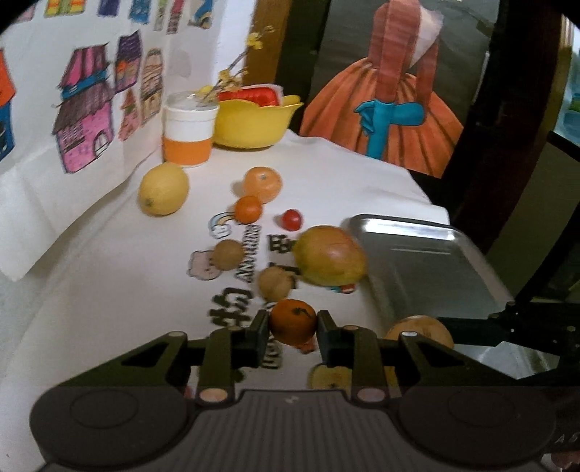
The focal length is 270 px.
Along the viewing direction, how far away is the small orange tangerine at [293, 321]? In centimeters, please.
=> 14.0 centimetres.
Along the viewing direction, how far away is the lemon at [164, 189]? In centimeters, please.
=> 24.9 centimetres.
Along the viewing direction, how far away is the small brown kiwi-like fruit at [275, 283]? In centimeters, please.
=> 20.9 centimetres.
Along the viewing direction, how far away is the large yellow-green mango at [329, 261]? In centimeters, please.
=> 21.6 centimetres.
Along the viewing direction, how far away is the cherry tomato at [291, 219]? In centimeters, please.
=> 29.4 centimetres.
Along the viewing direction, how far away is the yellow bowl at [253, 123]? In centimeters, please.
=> 40.8 centimetres.
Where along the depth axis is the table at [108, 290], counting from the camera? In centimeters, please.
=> 18.3 centimetres.
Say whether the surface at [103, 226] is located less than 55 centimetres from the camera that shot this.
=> Yes.
